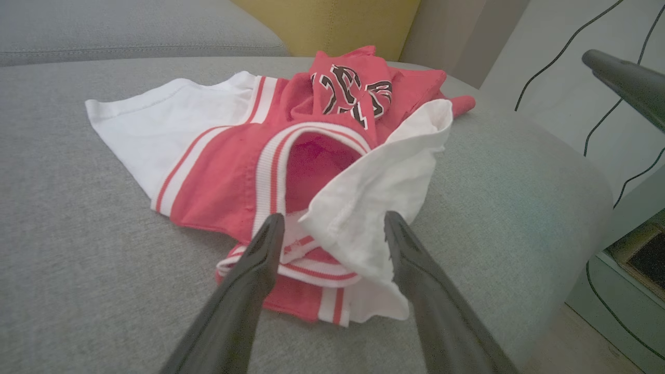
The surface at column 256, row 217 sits 11.5 centimetres from the camera.
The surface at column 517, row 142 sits 36.4 centimetres from the camera.
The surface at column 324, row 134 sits 11.4 centimetres from the camera.
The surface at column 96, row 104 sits 18.4 centimetres from the camera.
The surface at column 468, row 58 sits 67.9 centimetres from the camera.
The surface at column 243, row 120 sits 20.8 centimetres from the camera.
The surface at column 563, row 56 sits 65.5 centimetres from the camera.
